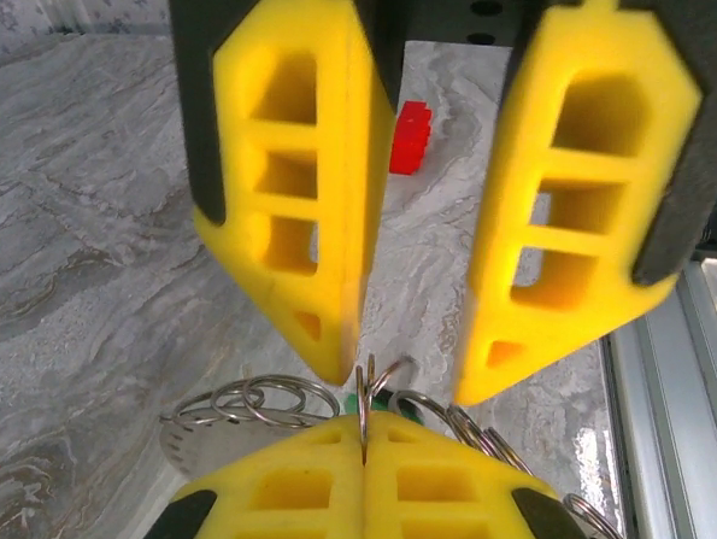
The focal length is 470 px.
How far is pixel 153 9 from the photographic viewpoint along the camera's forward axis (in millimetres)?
699

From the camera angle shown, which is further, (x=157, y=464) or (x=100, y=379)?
(x=100, y=379)

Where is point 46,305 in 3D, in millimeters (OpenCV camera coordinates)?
(-215, 25, 321)

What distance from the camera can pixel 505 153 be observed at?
0.210 ft

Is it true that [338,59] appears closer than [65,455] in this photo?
Yes

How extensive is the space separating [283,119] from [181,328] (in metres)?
0.255

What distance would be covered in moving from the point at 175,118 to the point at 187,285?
0.233m

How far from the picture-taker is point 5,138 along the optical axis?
1.558 feet

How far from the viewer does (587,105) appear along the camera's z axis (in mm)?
66

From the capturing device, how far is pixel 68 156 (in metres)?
0.444

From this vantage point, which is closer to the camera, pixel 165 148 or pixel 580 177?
pixel 580 177

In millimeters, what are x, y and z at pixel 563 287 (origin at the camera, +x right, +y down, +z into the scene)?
(32, 3, 74)

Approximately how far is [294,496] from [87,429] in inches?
9.42

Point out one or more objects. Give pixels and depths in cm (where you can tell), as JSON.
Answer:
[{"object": "keyring", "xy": [252, 397]}, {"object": "red block", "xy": [412, 136], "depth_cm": 37.9}]

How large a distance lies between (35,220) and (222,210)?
15.62 inches

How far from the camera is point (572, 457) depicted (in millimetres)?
233

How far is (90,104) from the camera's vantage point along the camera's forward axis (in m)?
0.510

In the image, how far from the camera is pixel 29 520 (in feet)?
0.753
